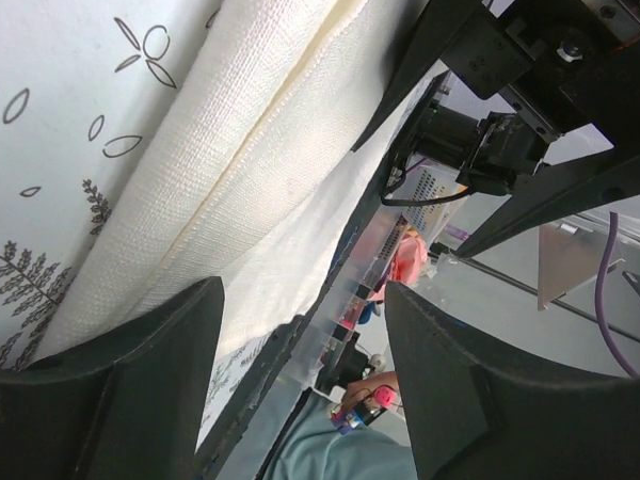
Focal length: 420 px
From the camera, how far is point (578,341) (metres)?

2.810 metres

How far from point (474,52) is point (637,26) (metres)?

0.076 metres

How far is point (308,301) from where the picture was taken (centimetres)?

30.3 centimetres

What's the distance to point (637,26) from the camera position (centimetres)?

16.3 centimetres

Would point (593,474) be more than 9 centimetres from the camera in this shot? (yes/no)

no

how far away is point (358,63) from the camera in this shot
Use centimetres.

16.7 centimetres

